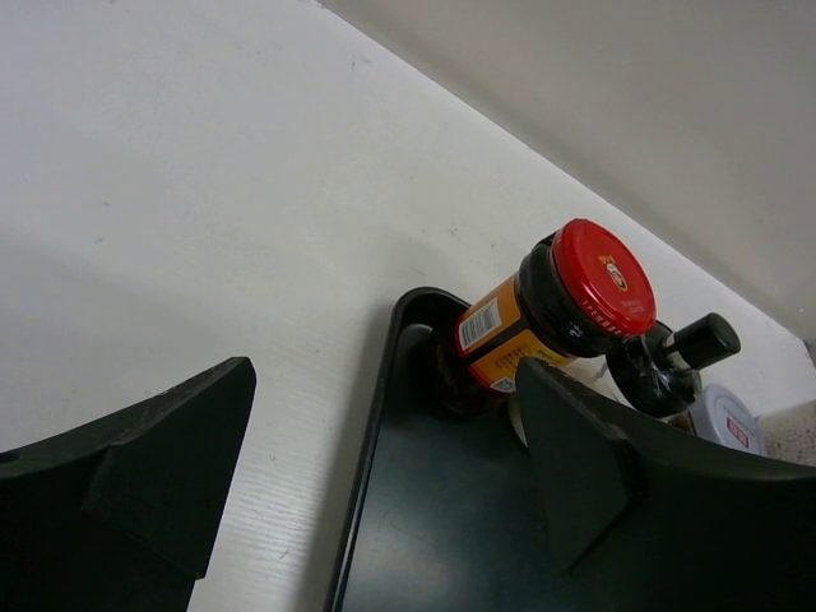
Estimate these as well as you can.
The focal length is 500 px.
The approach-axis offset between the TCP and the red-capped jar at pixel (579,296) is 7 cm.
In this image, the black tray at pixel (446,532) sits on the gripper's right.
The lateral offset of the red-capped jar at pixel (579,296) from the gripper fingertips is 9 cm to the right.
Seen from the camera, the black tray at pixel (446,532) lies at a depth of 28 cm.
